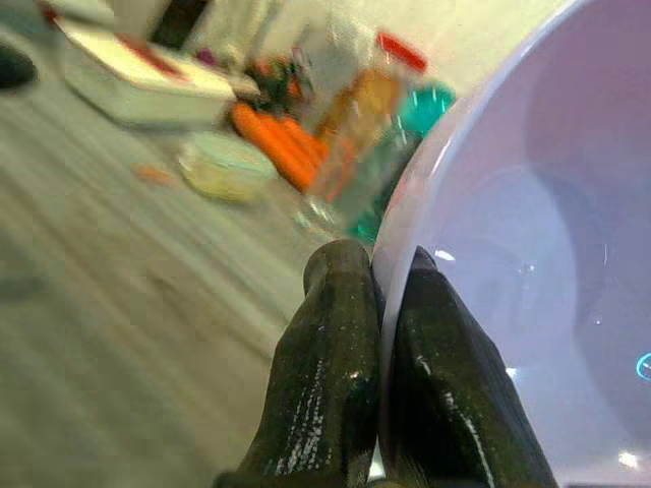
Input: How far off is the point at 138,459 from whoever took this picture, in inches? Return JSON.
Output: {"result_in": 7.2}
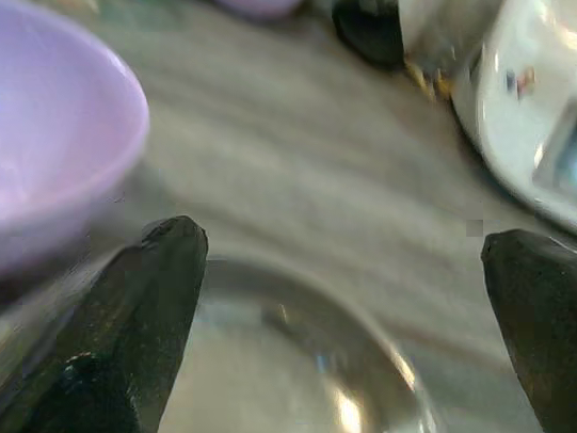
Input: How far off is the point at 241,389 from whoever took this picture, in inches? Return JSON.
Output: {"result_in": 6.3}
